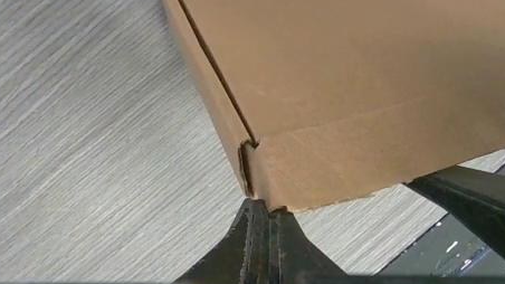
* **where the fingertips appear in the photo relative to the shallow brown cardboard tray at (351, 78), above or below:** below
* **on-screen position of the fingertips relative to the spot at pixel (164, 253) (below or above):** above
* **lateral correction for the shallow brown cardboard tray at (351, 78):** right
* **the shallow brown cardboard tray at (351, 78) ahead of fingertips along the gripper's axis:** 53 mm
